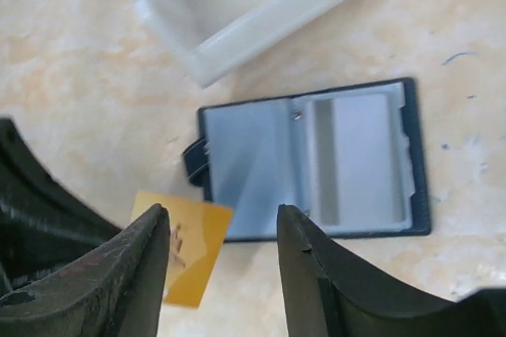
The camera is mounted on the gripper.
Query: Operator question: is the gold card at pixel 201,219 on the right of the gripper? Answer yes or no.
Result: No
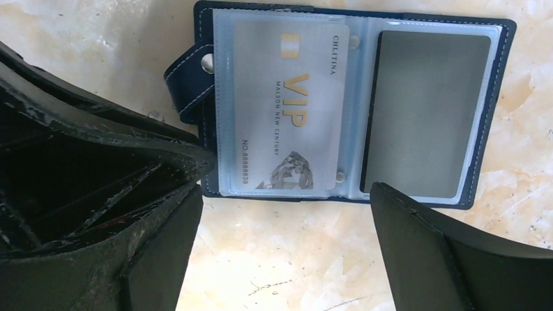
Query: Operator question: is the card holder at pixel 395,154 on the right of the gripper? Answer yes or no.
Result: Yes
